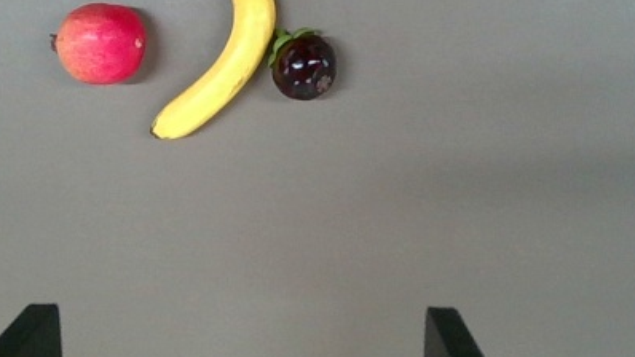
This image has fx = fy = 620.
**Question:** If the robot picked up the red fruit at (101, 39), would it need to carry it left or right to reach the banana?
[1] left [2] right
**Answer:** 2

**Question:** Is the gripper opening of 20 centimetres too narrow to fit around the red fruit at (101, 39)?
[1] Yes [2] No
**Answer:** 2

